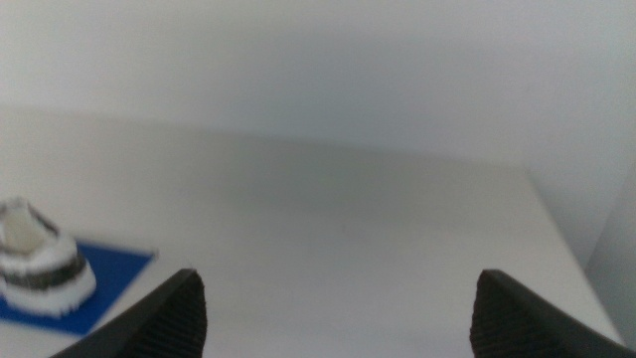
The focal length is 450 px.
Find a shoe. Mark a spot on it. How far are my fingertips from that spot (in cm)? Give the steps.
Where the fingertips would meet: at (339, 302), depth ≈ 11.9 cm
Shoe: at (47, 276), depth ≈ 32.6 cm
Forward = object depth − fingertip depth = 32.6 − 11.9 = 20.7 cm
Right of the fingertips ≈ -19.8 cm
Down from the fingertips ≈ 3.7 cm
Straight-line distance = √(forward² + right² + down²) = √(20.7² + (-19.8)² + 3.7²) = 28.9 cm
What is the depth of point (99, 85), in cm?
66.2
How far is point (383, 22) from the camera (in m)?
0.582
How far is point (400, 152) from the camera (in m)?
0.647
